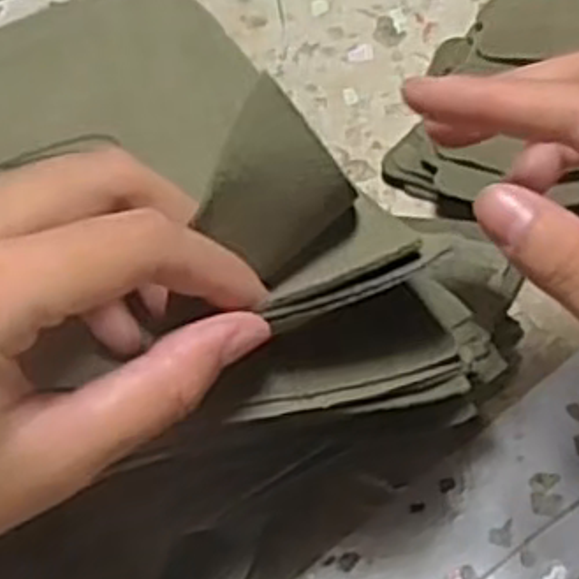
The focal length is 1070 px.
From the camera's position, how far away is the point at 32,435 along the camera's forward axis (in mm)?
233

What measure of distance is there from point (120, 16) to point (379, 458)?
0.536 feet

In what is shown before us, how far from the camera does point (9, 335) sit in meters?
0.218

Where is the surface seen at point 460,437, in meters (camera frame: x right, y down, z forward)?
(0.058, 0.050, 0.362)

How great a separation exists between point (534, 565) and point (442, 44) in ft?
0.669

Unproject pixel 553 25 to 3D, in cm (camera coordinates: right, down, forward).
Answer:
(10.2, -10.3, 40.2)

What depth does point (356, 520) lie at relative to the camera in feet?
1.160

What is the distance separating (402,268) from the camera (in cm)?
25.0

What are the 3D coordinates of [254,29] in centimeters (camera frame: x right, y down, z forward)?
(-1.4, -10.6, 43.3)

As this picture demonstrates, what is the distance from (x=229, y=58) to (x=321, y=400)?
4.15 inches

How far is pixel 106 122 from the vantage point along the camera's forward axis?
30.3 centimetres

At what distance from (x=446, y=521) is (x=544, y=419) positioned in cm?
4.8

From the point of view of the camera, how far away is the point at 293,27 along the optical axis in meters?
0.433

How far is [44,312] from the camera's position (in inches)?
8.68

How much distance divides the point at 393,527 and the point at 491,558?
0.109 feet

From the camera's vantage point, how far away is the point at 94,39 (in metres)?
0.312

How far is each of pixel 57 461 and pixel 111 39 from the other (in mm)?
133

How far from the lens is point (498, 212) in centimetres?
24.7
